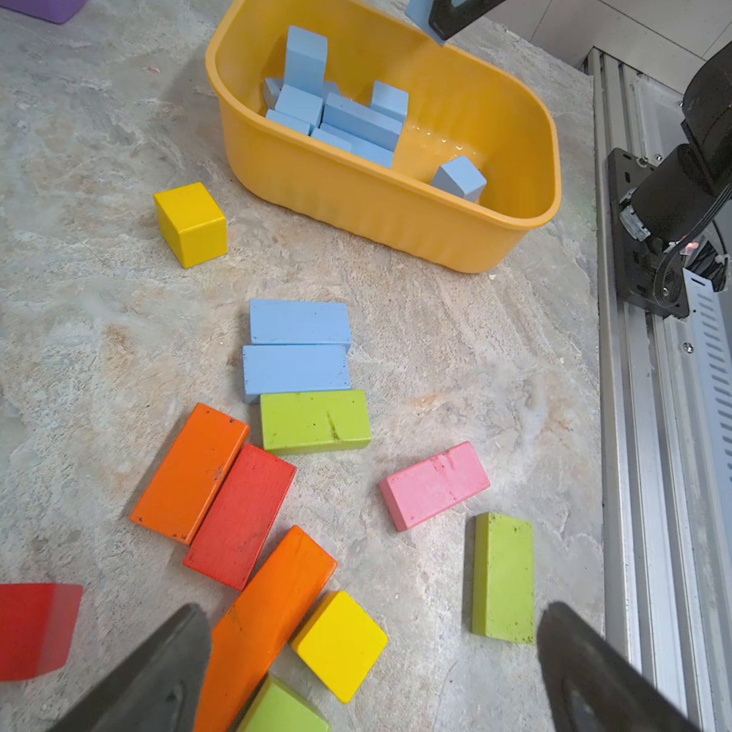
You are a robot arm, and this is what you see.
Robot, is the green brick seen at (313, 422) under 5 cm from your finger tips? Return a boolean. Answer: false
